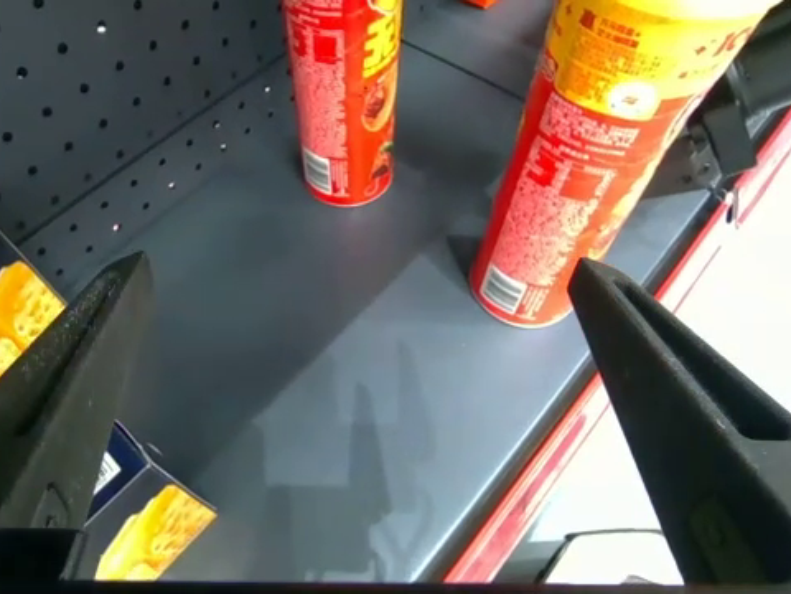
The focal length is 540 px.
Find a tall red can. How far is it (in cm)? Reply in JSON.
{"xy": [345, 32], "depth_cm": 28.0}
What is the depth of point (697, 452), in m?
0.081
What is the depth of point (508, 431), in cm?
30.1
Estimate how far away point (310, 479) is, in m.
0.293
